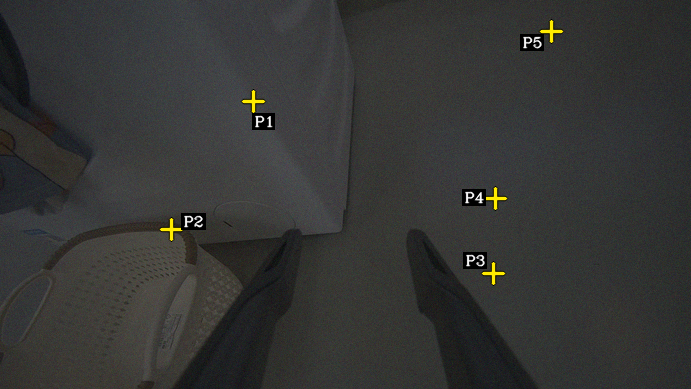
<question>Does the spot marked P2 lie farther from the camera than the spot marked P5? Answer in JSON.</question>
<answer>{"value": false}</answer>
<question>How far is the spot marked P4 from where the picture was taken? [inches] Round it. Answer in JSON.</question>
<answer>{"value_in": 15}</answer>
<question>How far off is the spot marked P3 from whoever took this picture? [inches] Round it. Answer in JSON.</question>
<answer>{"value_in": 13}</answer>
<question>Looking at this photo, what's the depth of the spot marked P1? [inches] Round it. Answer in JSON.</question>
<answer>{"value_in": 8}</answer>
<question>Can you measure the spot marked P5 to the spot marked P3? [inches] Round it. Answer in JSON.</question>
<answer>{"value_in": 21}</answer>
